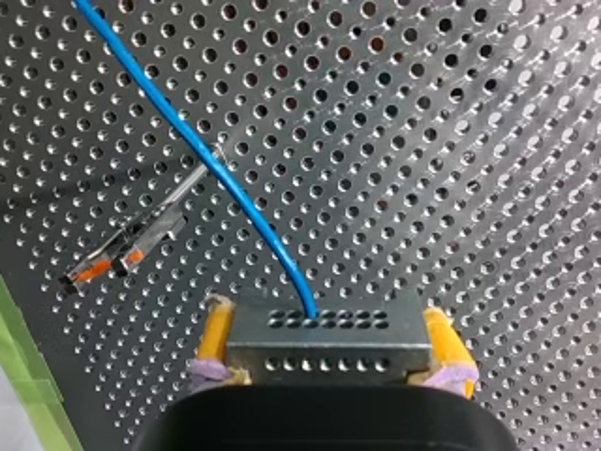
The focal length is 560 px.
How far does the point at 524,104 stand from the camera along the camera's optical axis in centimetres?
33.6

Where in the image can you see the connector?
[325, 350]

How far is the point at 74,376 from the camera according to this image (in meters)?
0.48

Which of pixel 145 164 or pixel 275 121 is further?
pixel 145 164

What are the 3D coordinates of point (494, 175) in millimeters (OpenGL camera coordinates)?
(123, 32, -356)

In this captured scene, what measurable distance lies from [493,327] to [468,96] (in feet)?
0.55

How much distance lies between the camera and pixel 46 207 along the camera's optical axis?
1.372ft

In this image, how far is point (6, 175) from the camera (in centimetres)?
41.3

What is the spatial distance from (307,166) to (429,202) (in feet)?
0.28

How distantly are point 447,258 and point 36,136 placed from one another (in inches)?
11.64

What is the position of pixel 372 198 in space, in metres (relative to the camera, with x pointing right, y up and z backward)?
(0.048, 0.018, -0.375)

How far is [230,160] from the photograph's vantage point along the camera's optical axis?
0.38 m

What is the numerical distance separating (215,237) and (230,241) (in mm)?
12

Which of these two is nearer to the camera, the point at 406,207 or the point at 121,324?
the point at 406,207

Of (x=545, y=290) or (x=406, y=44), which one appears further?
(x=545, y=290)

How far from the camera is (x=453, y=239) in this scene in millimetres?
378

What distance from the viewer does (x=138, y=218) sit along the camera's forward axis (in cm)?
27.7

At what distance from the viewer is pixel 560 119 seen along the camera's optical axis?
1.101ft
